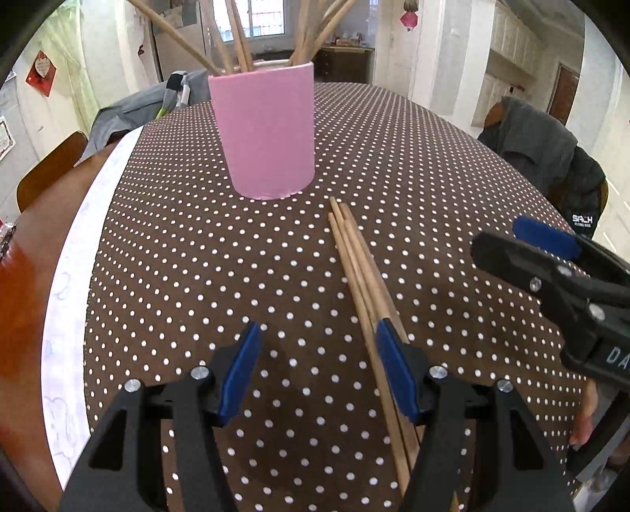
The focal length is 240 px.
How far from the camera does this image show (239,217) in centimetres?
18.4

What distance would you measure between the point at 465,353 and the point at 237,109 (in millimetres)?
213

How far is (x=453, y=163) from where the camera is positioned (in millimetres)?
249

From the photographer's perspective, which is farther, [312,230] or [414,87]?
[414,87]

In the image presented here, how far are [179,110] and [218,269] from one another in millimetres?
474

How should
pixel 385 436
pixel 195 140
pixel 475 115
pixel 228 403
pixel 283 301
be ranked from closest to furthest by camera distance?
pixel 228 403 → pixel 385 436 → pixel 283 301 → pixel 195 140 → pixel 475 115

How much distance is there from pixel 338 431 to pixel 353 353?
0.044 meters

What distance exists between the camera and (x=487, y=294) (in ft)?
0.477

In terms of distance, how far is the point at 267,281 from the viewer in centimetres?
15.0

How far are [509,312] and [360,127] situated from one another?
279 mm

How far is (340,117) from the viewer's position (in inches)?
12.05

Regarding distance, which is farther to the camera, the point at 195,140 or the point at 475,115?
the point at 475,115

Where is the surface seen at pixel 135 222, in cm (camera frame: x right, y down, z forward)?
(-17.5, -3.9, 18.3)

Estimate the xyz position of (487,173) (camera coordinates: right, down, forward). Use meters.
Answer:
(0.226, -0.119, 0.247)

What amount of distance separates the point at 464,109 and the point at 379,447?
3.578 metres

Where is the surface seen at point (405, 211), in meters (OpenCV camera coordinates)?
(0.073, -0.043, 0.190)

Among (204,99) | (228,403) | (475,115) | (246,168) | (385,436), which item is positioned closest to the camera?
(228,403)

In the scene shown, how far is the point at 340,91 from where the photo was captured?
0.405 metres

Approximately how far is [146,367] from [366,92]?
1.847 feet

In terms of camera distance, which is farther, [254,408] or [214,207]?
[214,207]

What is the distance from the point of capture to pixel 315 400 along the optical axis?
110mm

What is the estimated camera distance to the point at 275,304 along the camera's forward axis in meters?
0.141

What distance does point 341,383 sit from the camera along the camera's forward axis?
0.115 m
